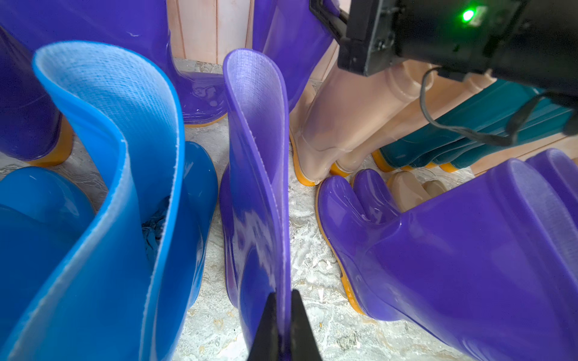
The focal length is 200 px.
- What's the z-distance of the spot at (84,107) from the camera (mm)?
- 88 mm
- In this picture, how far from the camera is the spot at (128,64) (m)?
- 0.10 m
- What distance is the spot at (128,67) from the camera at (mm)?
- 104 mm
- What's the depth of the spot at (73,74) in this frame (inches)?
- 4 in
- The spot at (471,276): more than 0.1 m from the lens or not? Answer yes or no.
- yes
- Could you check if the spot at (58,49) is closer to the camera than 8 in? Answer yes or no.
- yes
